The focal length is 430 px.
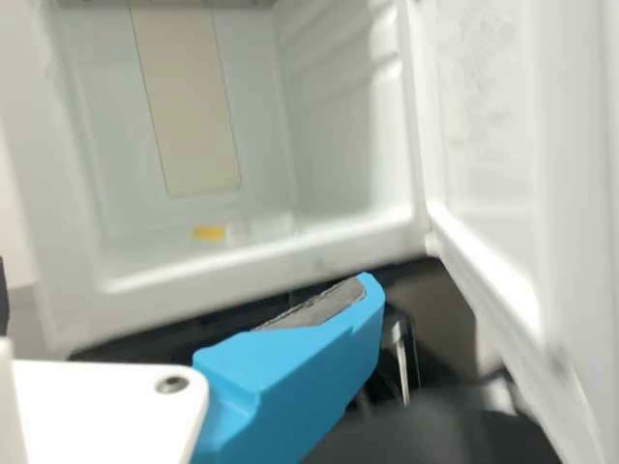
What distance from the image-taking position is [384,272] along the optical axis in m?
0.396

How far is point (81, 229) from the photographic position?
30.1cm

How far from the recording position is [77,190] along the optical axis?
0.297m

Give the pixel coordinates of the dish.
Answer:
[256,230]

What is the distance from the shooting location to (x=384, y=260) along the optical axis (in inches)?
15.46

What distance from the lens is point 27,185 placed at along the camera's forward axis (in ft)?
0.928

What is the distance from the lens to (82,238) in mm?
303
